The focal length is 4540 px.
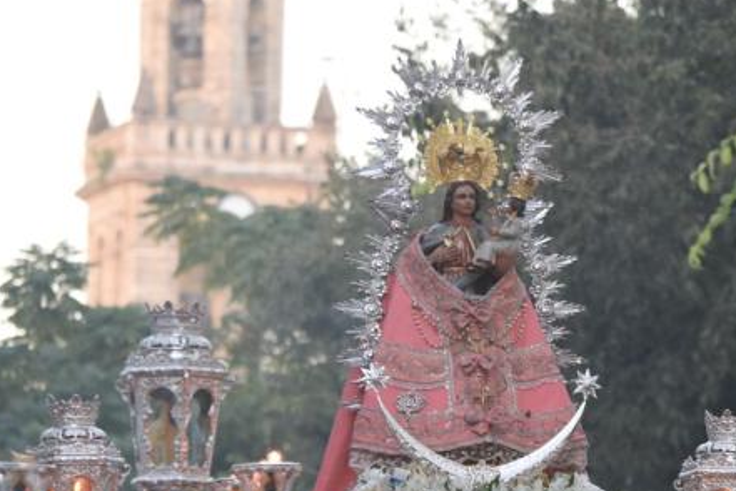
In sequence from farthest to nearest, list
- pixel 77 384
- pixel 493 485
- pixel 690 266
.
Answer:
pixel 77 384, pixel 690 266, pixel 493 485

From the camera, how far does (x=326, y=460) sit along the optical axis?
2610 centimetres

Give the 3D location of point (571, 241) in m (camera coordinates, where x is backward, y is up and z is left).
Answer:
(-42.29, 0.04, -1.90)

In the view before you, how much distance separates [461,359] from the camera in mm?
25694

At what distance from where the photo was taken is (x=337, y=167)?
6918cm

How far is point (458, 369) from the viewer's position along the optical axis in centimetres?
2568

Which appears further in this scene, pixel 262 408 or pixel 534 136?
pixel 262 408

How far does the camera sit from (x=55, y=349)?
59389mm

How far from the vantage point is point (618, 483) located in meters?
41.4

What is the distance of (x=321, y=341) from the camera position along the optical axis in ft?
201

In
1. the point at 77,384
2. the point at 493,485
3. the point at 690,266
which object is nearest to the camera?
the point at 493,485

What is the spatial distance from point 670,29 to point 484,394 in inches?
705

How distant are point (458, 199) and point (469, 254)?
0.33m

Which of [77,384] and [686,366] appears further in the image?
[77,384]

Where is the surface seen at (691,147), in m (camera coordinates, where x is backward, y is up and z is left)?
(-42.70, 0.92, -3.04)

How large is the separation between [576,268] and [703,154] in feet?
5.21

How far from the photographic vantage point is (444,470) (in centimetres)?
2451

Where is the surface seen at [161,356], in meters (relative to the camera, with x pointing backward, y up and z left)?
(-24.56, -0.60, 1.12)

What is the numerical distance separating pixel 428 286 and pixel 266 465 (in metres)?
2.57

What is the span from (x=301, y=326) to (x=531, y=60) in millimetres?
18026

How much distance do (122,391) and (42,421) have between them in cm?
3101

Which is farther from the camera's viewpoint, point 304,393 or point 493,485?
point 304,393

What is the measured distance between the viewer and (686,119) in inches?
1680
